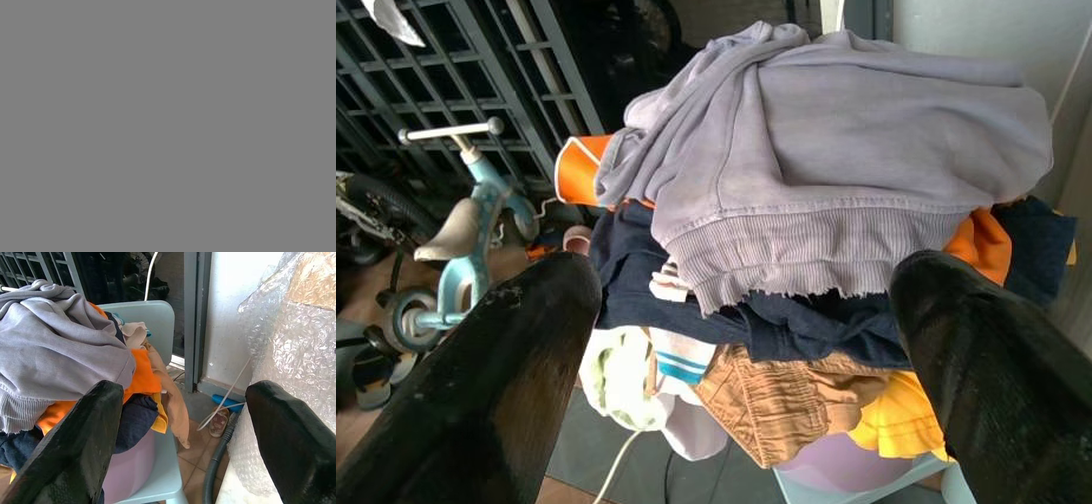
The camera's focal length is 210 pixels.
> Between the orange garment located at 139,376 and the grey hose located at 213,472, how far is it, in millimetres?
Roughly 690 mm
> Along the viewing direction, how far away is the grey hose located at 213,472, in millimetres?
Roughly 843 mm
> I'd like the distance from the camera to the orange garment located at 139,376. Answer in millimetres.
Roughly 319 mm
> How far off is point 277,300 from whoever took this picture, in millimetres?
Roughly 231 mm
